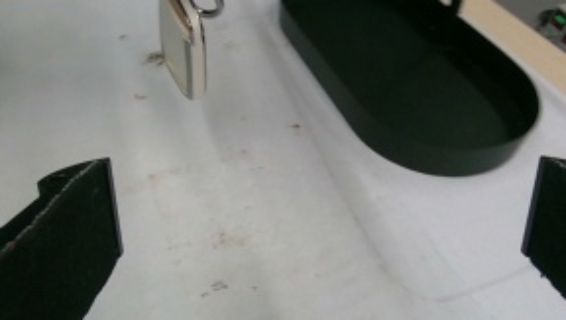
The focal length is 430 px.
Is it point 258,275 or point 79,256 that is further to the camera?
point 258,275

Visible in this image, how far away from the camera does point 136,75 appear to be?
0.386m

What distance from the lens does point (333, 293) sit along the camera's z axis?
10.05 inches

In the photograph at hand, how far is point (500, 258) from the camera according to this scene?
0.903 feet

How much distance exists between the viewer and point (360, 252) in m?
0.274

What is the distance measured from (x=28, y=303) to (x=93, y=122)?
311 mm

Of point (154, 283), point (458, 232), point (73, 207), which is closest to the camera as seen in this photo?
point (73, 207)

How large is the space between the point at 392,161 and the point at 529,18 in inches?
74.80

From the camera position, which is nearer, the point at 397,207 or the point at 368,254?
the point at 368,254

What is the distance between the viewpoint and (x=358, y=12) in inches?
18.40

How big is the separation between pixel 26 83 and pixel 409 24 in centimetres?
37.9

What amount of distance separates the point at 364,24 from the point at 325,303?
31.0 cm

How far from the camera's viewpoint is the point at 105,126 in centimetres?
34.0

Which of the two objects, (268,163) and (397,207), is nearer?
(397,207)

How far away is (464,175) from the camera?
317mm

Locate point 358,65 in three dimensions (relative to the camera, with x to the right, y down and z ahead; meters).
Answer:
(0.071, -0.089, 0.403)

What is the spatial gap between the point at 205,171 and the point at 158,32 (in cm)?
19.8

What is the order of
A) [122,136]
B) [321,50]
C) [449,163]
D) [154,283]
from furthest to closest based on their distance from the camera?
[321,50], [122,136], [449,163], [154,283]

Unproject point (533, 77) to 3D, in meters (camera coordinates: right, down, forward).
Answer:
(0.238, -0.079, 0.408)

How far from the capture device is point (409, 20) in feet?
1.502

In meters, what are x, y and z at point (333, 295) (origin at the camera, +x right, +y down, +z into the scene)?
(0.030, 0.080, 0.254)

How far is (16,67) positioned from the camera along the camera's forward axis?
38.7 cm

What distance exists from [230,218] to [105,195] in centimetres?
20.4
